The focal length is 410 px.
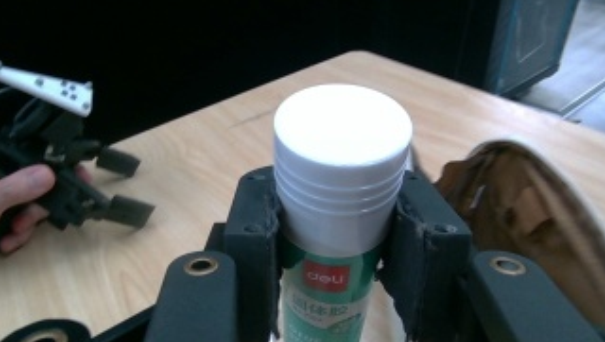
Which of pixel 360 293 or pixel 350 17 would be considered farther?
pixel 350 17

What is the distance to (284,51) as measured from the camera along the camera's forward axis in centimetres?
129.3

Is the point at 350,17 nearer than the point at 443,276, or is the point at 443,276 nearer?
the point at 443,276

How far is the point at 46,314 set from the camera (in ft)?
1.004

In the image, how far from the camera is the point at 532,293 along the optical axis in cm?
6.2

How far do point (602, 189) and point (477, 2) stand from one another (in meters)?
1.076

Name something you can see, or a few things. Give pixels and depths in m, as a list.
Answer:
- glue stick [341,184]: 0.075 m
- pencil case [530,223]: 0.233 m

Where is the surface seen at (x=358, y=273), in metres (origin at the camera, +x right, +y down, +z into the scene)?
(0.012, 0.023, 0.091)

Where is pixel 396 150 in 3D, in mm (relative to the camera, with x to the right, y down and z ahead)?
(17, -4, 76)

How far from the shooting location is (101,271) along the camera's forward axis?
33.7 centimetres

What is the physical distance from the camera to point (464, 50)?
1356 millimetres

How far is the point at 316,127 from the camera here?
3.14 inches

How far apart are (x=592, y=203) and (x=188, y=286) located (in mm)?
398

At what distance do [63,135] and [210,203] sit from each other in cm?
13.9

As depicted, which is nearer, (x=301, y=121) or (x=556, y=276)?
(x=301, y=121)

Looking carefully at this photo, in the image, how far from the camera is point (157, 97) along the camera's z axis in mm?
1045

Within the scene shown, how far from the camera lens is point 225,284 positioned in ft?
0.212

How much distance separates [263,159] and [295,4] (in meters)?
0.948
